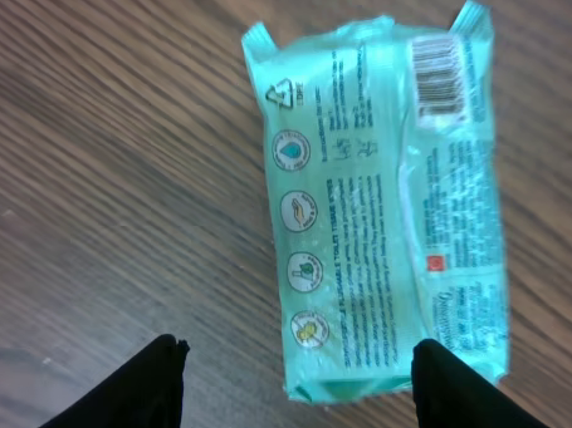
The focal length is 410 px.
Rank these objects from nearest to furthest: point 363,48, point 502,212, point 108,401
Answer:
point 108,401 → point 363,48 → point 502,212

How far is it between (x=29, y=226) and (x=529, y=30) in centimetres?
19.8

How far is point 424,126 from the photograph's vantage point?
0.123 metres

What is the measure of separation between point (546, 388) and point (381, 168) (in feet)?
0.371

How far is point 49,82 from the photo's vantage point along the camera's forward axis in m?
0.152

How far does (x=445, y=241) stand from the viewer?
0.414 ft

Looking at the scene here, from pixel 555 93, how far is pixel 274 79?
101 millimetres

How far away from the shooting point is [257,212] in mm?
153

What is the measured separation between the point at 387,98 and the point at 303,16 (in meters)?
0.047

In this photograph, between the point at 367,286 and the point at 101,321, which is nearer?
the point at 367,286

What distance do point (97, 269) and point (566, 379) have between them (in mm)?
187

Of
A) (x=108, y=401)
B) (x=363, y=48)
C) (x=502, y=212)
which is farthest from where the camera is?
(x=502, y=212)

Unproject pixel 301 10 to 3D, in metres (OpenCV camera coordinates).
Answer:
(0.006, -0.072, 0.142)

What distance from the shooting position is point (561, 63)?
0.455 ft

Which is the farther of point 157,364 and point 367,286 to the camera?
point 367,286

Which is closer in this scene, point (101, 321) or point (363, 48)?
point (363, 48)

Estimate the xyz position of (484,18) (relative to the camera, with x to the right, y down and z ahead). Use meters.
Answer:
(0.069, -0.068, 0.137)

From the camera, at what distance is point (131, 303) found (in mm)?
160

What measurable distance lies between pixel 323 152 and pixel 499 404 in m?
0.083

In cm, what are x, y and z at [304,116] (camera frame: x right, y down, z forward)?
(0.6, -3.0, 12.5)

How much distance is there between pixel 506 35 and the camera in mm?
139

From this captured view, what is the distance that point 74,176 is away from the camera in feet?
0.510

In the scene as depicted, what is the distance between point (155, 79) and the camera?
0.489 feet
